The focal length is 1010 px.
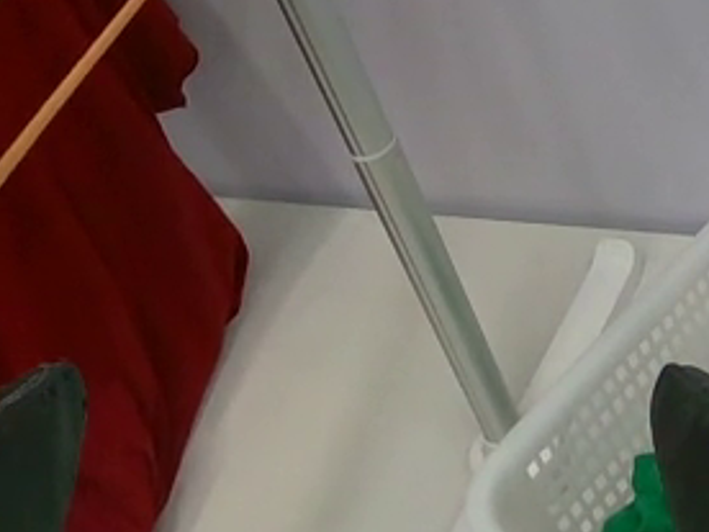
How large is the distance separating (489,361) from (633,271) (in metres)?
0.182

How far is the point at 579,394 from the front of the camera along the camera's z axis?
0.517 metres

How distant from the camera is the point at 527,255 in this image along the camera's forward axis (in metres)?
0.752

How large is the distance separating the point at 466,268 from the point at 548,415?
0.266m

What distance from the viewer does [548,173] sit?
74.2 cm

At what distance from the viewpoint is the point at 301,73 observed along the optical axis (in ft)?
2.580

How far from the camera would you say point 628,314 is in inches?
21.21

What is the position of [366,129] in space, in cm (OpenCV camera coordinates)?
(0.5, -6.1, 45.2)

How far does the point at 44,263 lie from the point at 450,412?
0.283 meters

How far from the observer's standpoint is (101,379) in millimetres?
670

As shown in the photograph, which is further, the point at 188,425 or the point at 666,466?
the point at 188,425

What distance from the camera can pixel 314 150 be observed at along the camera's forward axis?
847 millimetres

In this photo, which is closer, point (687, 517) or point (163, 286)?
point (687, 517)

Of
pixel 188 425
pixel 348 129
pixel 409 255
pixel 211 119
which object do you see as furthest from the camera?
pixel 211 119

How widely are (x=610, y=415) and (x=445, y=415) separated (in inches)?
6.17

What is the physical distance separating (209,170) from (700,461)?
83.9 centimetres

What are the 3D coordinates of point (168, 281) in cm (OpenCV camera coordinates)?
(-13.6, 1.1, 74.3)

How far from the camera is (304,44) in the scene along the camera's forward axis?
424 millimetres

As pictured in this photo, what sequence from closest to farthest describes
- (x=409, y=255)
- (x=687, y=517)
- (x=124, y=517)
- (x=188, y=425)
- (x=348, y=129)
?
(x=687, y=517), (x=348, y=129), (x=409, y=255), (x=124, y=517), (x=188, y=425)

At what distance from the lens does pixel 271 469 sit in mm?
683

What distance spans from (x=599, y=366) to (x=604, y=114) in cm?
22.3

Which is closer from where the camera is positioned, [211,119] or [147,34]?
[147,34]

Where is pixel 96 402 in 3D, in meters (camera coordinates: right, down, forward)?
(-0.169, 0.089, 0.663)
